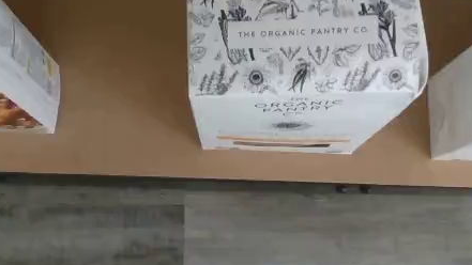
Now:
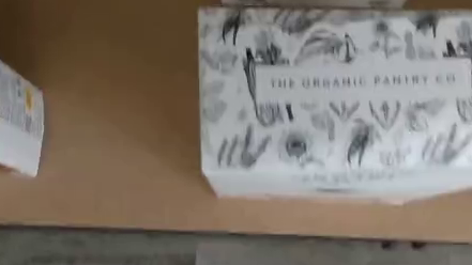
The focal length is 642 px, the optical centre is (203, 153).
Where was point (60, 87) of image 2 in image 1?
[73, 60]
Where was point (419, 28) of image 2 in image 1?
out of view
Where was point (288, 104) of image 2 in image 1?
[250, 48]
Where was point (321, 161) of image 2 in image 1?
[274, 89]
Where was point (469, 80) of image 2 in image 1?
[376, 30]
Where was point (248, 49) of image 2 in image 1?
[222, 10]
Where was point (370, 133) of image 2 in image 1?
[308, 68]
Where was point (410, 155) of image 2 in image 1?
[336, 84]
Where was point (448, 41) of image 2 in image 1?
[362, 3]
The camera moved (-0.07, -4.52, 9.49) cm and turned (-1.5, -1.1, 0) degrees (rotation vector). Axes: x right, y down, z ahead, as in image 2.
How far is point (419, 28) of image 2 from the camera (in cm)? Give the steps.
In image 1: out of view, so can't triangulate
Depth by eye ≈ 23.5 cm
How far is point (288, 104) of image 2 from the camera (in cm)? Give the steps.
In image 1: (250, 48)
Lens distortion: small
Corrected for the turn = (250, 48) rotated by (1.5, 1.1, 0) degrees = (263, 30)
Disparity in y = 30 − 104 = -74 px
Pixels from centre = 30 − 153 = -123 px
Depth = (focal length × move down − pixels from centre × move ahead) ÷ disparity = (642 × (-4.52) − (-123) × 9.49) ÷ (-74) = (-2901.84 − (-1167.27)) ÷ (-74) = -1734.57 ÷ (-74) = 23.4 cm
